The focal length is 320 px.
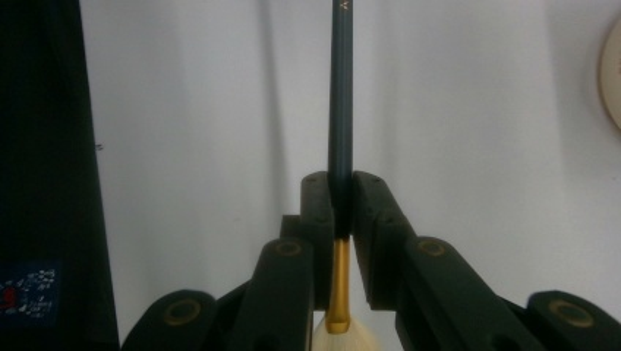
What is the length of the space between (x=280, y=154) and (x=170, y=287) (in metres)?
0.09

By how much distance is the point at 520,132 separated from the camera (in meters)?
0.19

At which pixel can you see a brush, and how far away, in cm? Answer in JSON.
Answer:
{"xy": [339, 110], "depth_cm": 8.9}

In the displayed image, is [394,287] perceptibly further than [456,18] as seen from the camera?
No

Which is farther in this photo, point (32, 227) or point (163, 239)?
point (32, 227)

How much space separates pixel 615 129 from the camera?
19.5 centimetres

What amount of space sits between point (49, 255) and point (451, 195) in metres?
0.24

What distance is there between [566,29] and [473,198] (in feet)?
0.38

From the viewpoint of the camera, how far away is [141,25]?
0.16m

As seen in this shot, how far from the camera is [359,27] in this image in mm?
172

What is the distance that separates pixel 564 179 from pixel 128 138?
0.810ft

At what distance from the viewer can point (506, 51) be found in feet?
0.61

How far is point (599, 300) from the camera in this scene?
0.19m

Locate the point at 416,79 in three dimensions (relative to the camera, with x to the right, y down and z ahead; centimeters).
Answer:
(6.0, -5.4, 17.7)

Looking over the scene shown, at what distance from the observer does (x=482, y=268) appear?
0.18 meters

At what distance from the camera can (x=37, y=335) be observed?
186 mm

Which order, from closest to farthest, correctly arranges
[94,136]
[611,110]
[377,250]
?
1. [377,250]
2. [94,136]
3. [611,110]

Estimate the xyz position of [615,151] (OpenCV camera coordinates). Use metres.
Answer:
(0.188, -0.015, 0.195)
